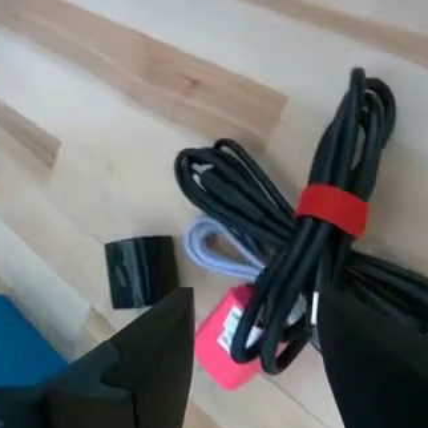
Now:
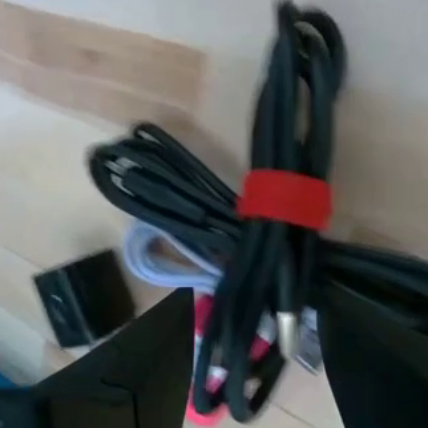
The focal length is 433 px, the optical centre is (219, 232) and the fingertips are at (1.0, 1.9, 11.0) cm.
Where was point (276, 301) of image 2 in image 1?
[313, 285]
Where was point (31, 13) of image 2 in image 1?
[154, 43]
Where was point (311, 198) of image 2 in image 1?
[353, 212]
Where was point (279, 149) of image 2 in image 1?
[335, 171]
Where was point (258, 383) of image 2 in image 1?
[286, 346]
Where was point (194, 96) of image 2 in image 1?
[271, 128]
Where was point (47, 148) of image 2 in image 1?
[136, 146]
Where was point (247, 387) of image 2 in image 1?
[279, 348]
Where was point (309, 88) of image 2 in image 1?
[365, 134]
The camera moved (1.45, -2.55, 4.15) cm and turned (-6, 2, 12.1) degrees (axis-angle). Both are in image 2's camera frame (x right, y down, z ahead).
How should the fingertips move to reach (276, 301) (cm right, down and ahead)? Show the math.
Match in image 1: (313, 285)
Lens distortion: small
Corrected for the turn = (313, 285) rotated by (6, -2, -12.1) degrees = (301, 221)
Shift in y = 221 - 301 = -80 px
Pixels from centre = 221 - 232 = -11 px
Depth = (focal length * move down - pixels from centre * move ahead) / shift = (433 * (-2.55) - (-11) * 4.15) / (-80) = (-1104.15 - (-45.65)) / (-80) = -1058.5 / (-80) = 13.2 cm
Right of the camera = (x - centre x) * depth / focal length = (276 - 219) * 13.2 / 433 = 1.7 cm
Down from the camera = (y - centre y) * depth / focal length = (301 - 232) * 13.2 / 433 = 2.1 cm
Offset = (right, down, depth) - fingertips = (1.7, 2.1, 13.2) - (1.0, 1.9, 11.0) = (0.7, 0.2, 2.2) cm
If I closed now, would that point be between the fingertips? no
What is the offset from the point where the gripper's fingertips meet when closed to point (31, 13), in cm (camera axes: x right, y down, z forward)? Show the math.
Match in image 1: (154, 43)
Lens distortion: small
Corrected for the turn = (154, 43) rotated by (6, -2, -12.1) degrees = (89, 6)
Shift in x = 89 - 31 = 58 px
Pixels from centre = 89 - 219 = -130 px
Depth = (focal length * move right - pixels from centre * move ahead) / shift = (433 * 1.45 - (-130) * 4.15) / 58 = (627.85 - (-539.5)) / 58 = 1167.35 / 58 = 20.1 cm
Right of the camera ~ -8.9 cm
Down from the camera ~ -10.2 cm
Offset = (right, down, depth) - fingertips = (-8.9, -10.2, 20.1) - (1.0, 1.9, 11.0) = (-9.9, -12.1, 9.1) cm
If I closed now, would that point be between the fingertips? no
